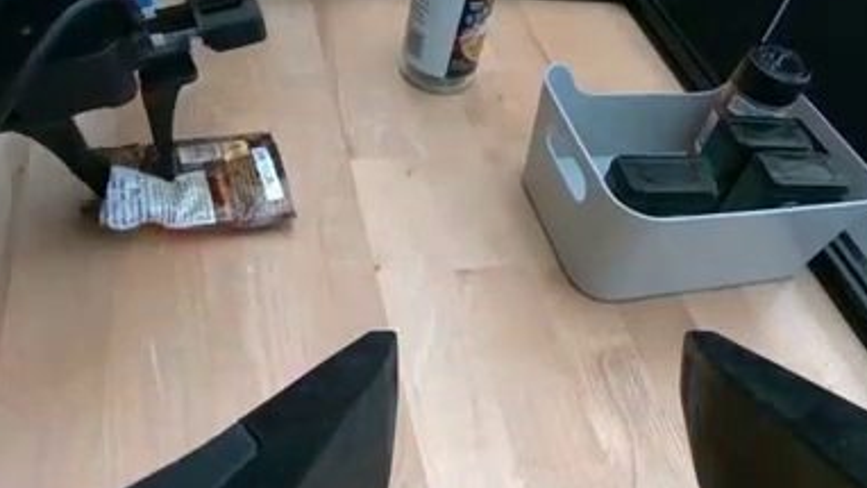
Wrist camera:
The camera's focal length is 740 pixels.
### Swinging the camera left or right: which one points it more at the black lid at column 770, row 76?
right

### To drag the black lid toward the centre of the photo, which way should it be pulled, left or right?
left

